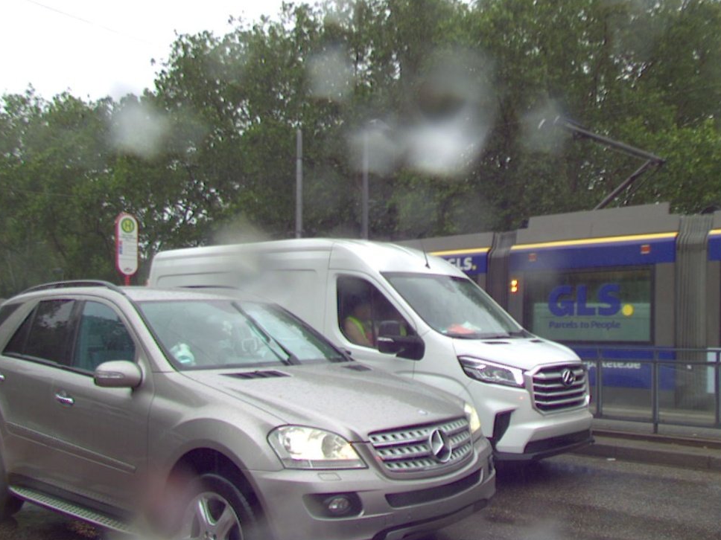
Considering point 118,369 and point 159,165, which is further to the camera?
point 159,165

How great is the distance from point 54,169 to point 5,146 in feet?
42.5

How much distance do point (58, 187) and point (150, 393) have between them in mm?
52372

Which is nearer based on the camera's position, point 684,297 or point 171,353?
point 171,353

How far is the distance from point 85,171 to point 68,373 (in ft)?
171

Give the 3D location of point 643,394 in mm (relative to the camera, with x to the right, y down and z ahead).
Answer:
(4436, 1907, 11503)

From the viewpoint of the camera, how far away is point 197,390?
402 cm

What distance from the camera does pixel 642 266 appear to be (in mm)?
11652

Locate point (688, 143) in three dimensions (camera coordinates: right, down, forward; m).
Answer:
(13.31, -4.94, 30.14)

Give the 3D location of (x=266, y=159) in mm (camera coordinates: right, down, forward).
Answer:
(-5211, -5954, 41877)

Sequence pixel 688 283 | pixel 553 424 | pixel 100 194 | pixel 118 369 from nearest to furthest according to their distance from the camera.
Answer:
pixel 118 369 < pixel 553 424 < pixel 688 283 < pixel 100 194

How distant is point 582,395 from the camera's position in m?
6.89

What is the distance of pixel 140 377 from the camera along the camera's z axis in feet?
14.1

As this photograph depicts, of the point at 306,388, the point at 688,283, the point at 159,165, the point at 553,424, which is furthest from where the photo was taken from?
the point at 159,165

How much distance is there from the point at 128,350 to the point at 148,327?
0.62 ft

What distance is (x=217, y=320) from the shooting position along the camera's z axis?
5157 mm

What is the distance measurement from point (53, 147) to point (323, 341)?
53.4 metres

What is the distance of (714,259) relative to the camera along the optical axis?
11.0m

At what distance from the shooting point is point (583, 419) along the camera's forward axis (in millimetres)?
6884

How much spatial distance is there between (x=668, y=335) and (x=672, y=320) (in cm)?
24

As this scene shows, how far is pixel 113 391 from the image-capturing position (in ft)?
14.6

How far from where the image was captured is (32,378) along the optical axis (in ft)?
16.7

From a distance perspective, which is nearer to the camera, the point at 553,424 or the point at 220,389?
the point at 220,389
